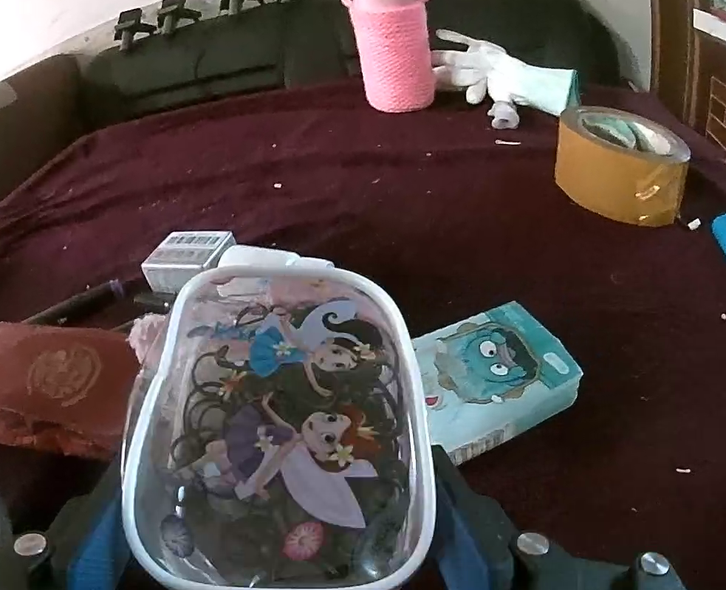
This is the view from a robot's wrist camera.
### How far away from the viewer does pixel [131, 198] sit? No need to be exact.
390 millimetres

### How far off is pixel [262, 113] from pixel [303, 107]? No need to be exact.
55 millimetres

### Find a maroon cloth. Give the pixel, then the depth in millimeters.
[636, 366], 188 millimetres

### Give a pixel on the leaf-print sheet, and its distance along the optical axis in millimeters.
no leaf-print sheet visible

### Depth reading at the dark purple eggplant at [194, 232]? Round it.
no dark purple eggplant visible

